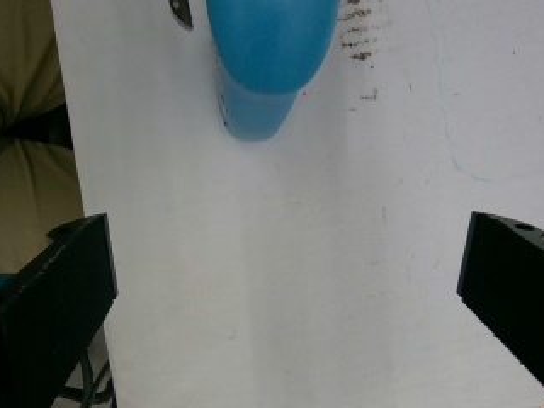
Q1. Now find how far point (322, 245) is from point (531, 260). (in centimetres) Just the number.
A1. 22.4

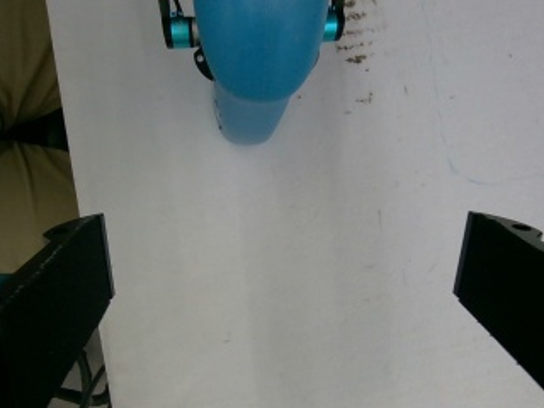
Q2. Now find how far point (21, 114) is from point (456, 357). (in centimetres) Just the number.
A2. 54.0

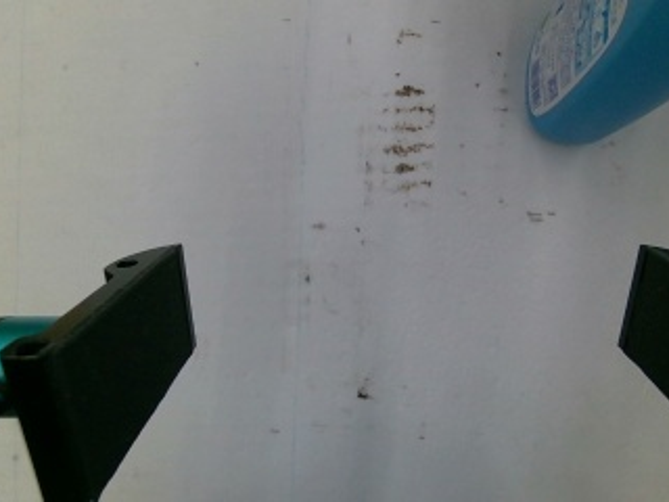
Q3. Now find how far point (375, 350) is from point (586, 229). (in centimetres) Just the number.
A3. 14.1

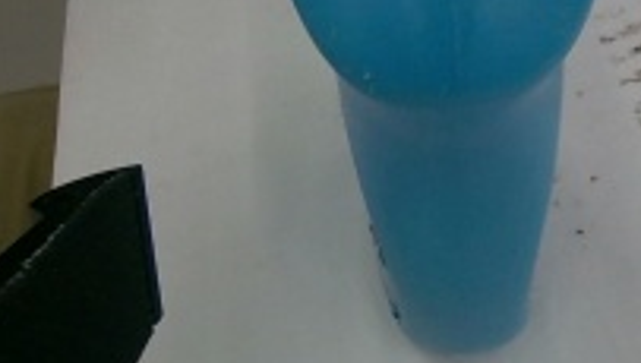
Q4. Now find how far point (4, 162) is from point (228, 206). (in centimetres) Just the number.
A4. 23.5

